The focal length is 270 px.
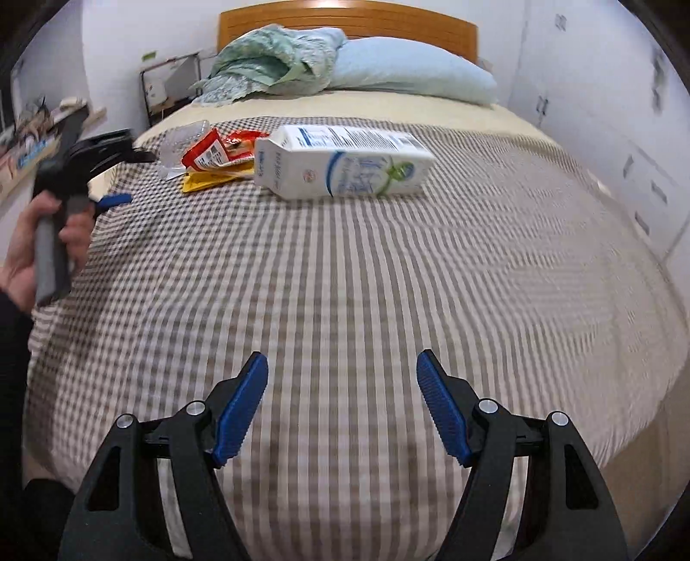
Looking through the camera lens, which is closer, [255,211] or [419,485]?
[419,485]

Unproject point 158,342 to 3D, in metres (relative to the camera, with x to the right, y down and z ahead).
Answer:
(-0.156, 0.048, 0.181)

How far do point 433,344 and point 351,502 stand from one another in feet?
0.44

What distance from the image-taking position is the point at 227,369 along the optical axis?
17.5 cm

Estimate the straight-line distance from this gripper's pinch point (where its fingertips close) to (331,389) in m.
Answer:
0.06

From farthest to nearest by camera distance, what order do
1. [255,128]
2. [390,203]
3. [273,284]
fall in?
1. [255,128]
2. [390,203]
3. [273,284]

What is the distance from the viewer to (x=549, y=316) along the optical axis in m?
0.22

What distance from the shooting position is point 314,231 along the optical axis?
0.910 feet

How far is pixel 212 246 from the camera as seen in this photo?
25.6 cm

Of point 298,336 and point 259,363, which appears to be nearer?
point 259,363

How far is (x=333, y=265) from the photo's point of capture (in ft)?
0.81

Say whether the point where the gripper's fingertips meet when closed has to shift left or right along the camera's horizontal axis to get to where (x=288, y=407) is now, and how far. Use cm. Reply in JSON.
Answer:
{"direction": "left", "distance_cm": 3.7}

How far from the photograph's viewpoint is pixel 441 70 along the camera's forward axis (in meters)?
0.82

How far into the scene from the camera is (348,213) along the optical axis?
0.30 metres

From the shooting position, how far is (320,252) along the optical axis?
0.845 feet

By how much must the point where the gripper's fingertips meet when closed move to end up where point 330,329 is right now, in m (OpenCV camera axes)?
(-0.011, -0.003, 0.073)

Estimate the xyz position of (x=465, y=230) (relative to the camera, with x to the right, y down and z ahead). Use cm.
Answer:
(15.6, -7.1, 30.7)

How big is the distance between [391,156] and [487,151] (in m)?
0.40

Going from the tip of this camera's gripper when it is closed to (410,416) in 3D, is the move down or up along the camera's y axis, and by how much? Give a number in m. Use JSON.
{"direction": "down", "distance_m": 0.053}

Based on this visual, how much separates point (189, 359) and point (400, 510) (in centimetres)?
18.7

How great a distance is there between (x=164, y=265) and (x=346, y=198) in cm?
23.1

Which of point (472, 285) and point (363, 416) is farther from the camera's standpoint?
point (472, 285)

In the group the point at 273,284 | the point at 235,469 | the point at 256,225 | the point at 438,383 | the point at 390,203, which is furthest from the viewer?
the point at 390,203

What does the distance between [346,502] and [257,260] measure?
8.52 inches

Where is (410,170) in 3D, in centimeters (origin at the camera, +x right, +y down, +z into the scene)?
(9.0, -15.4, 32.1)

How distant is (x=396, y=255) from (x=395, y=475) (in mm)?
199

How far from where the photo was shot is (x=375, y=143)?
11.47 inches
